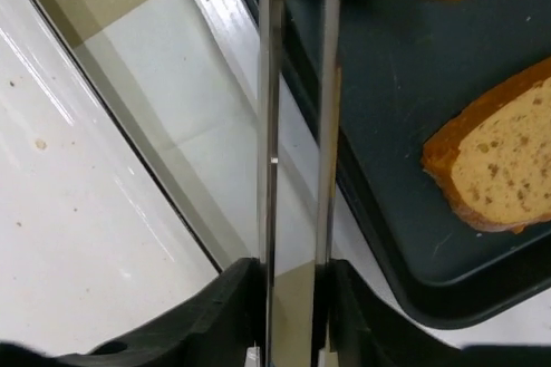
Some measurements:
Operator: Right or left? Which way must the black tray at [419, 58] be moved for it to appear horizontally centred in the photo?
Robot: left
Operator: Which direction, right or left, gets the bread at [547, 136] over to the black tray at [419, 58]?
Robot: left
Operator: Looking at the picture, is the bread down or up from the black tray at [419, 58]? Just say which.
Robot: down
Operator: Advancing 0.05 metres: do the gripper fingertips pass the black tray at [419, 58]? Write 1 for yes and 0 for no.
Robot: 0
